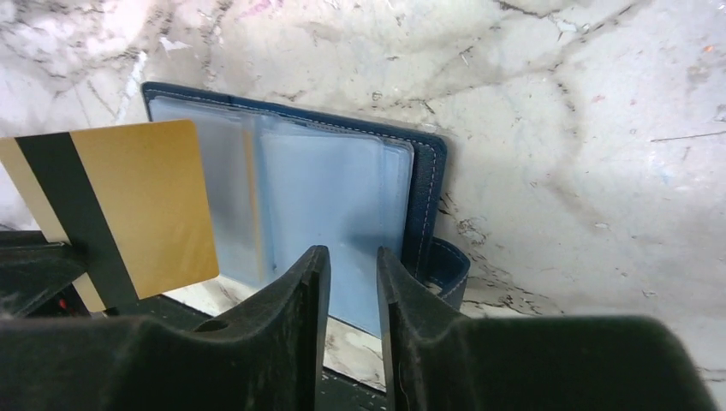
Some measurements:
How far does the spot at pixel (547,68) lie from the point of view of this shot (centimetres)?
~11.1 centimetres
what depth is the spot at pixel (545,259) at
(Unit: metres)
~0.135 metres
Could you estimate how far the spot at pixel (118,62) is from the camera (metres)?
~0.197 metres
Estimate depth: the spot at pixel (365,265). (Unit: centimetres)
~16.4 centimetres
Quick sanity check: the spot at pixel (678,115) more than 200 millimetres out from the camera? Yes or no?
no
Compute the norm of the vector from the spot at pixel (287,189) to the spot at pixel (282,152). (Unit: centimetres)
~1.7 centimetres
